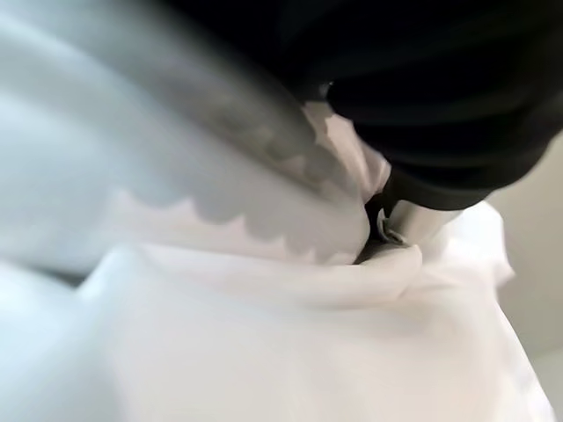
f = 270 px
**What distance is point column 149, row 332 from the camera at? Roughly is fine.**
0.07 meters

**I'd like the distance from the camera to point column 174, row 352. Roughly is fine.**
0.07 meters

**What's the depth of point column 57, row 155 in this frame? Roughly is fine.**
0.06 meters

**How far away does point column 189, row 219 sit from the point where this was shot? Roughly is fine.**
0.08 meters

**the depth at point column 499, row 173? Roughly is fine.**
0.06 meters

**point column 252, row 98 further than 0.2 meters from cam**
Nope

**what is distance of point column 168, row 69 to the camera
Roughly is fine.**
0.07 meters

